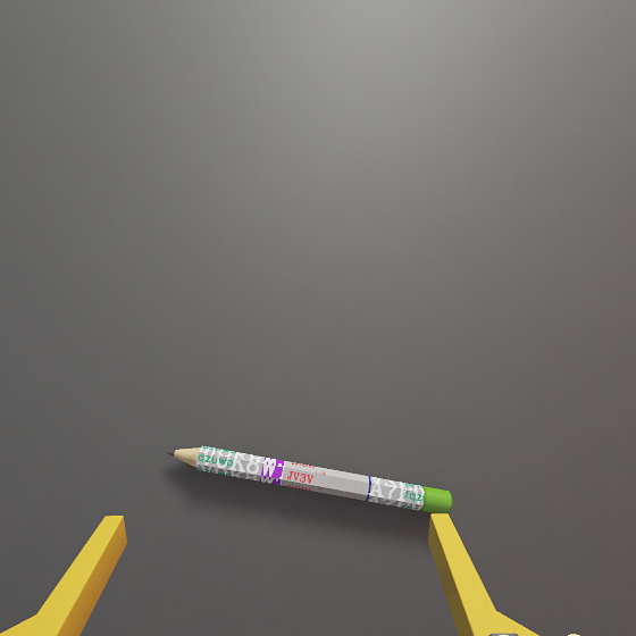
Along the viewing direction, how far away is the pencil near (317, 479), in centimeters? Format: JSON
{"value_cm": 20.6}
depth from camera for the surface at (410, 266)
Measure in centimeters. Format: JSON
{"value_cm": 25.1}
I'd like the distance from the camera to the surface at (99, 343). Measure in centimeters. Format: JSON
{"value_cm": 22.9}
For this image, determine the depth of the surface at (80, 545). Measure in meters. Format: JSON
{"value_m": 0.202}
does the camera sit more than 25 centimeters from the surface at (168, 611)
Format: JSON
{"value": false}
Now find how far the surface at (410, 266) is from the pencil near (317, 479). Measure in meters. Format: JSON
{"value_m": 0.123}
